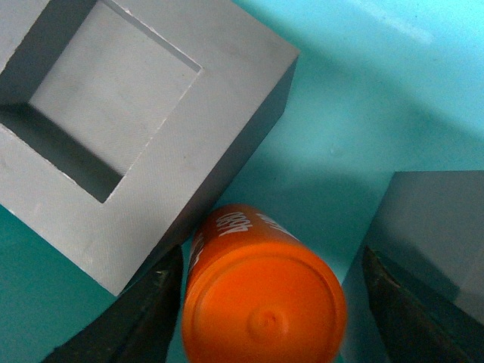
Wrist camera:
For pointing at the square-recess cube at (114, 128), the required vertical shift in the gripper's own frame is up.
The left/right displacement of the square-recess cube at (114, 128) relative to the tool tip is 5.0 cm left.
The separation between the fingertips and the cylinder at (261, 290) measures 2.8 cm.
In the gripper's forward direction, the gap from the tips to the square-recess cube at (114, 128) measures 1.9 cm.
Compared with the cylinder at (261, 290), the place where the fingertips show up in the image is higher.
